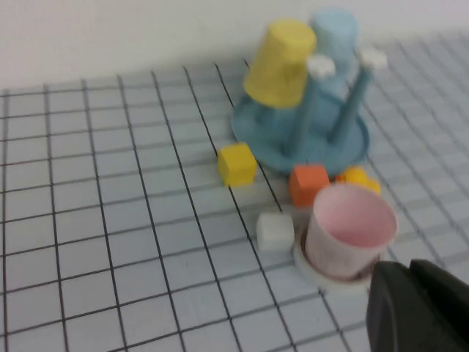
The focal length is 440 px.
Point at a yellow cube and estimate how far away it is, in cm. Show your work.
Position in the image: (237, 164)
Edges: (231, 144), (241, 185)
Apparent size = √((241 − 231)² + (185 − 144)²) = 42 px
Physical size ≈ 4.8 cm
Distance from the camera = focal length × physical size ÷ apparent size = 440 × 4.8 ÷ 42 = 50.3 cm
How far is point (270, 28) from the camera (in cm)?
49.0
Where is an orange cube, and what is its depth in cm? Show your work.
Position in the image: (308, 179)
Edges: (309, 165), (309, 205)
Apparent size = 205 − 165 = 40 px
Physical size ≈ 4.6 cm
Distance from the camera = focal length × physical size ÷ apparent size = 440 × 4.6 ÷ 40 = 50.6 cm
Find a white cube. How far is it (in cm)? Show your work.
Position in the image: (275, 232)
Edges: (275, 213), (275, 251)
Apparent size = 251 − 213 = 38 px
Physical size ≈ 4.0 cm
Distance from the camera = focal length × physical size ÷ apparent size = 440 × 4.0 ÷ 38 = 46.3 cm
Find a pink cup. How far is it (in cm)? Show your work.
Position in the image: (352, 227)
Edges: (341, 279), (361, 187)
Apparent size = √((361 − 341)² + (279 − 187)²) = 94 px
Physical size ≈ 9.2 cm
Distance from the camera = focal length × physical size ÷ apparent size = 440 × 9.2 ÷ 94 = 43.1 cm
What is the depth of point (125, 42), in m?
0.598
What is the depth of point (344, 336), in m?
0.417
